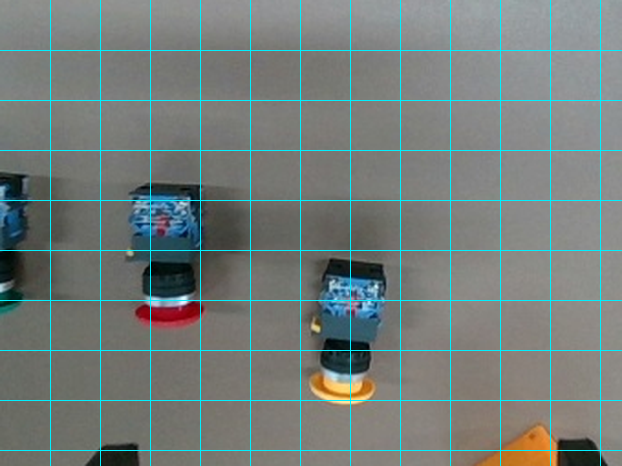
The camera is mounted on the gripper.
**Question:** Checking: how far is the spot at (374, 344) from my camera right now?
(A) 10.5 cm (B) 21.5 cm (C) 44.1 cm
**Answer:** C

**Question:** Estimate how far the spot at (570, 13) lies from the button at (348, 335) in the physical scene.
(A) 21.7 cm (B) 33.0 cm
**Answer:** A

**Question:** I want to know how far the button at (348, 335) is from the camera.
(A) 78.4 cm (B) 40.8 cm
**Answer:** B

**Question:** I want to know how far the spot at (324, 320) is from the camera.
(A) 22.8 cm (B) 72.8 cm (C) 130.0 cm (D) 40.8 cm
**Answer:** D

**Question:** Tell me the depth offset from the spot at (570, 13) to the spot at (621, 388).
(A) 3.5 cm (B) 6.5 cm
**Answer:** B

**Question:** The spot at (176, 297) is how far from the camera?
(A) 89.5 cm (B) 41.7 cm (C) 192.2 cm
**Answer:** B

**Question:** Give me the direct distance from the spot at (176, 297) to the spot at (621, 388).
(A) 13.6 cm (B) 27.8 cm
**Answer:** B

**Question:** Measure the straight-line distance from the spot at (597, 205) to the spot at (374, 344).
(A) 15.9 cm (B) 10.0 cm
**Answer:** A

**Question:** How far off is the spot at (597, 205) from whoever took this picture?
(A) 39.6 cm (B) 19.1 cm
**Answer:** A

